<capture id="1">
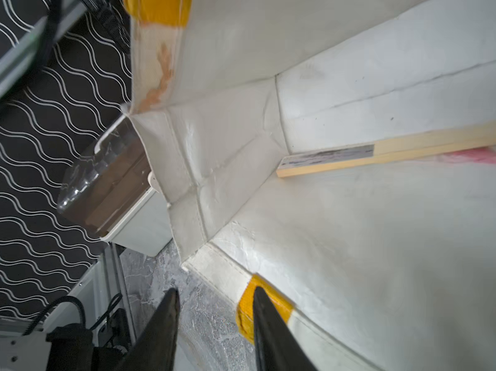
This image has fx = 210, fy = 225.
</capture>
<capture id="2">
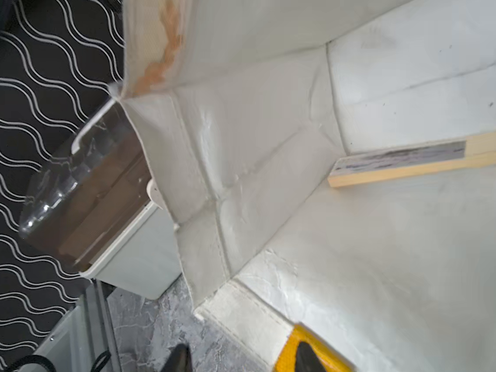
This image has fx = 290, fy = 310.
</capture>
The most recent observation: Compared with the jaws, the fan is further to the right in the image.
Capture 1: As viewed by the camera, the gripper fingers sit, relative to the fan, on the left.
